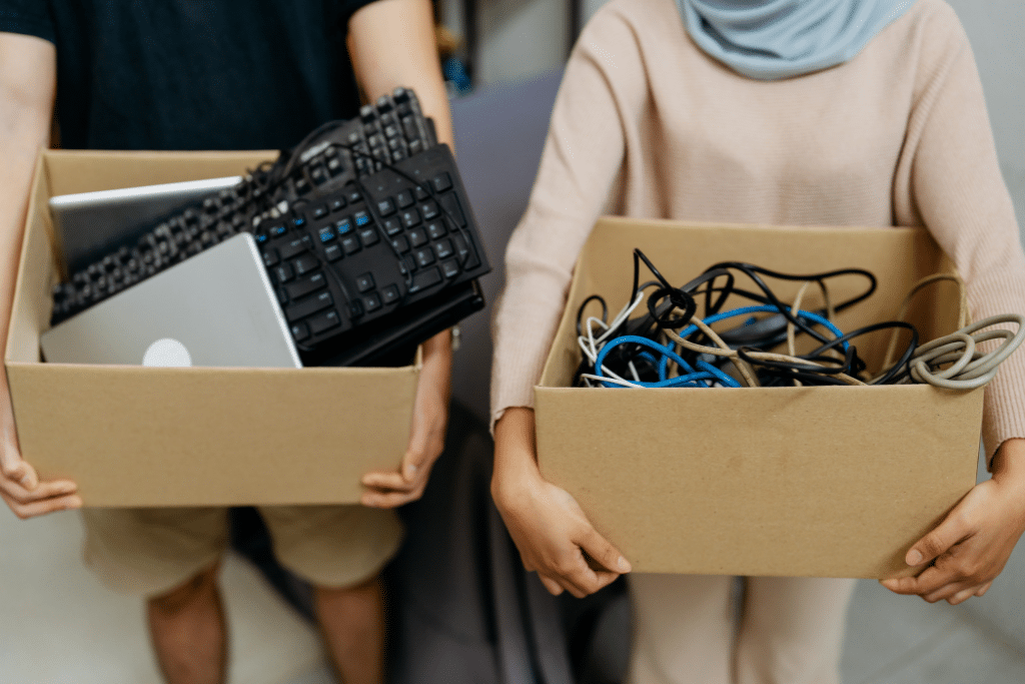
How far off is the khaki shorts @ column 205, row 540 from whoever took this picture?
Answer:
Depth: 131.9 cm.
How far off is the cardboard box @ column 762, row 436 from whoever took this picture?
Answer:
Depth: 76.6 cm.
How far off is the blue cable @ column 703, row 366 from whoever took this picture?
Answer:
Depth: 88.6 cm.
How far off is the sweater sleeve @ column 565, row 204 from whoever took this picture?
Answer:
Depth: 99.2 cm.
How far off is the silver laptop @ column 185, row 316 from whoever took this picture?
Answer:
Depth: 95.9 cm.
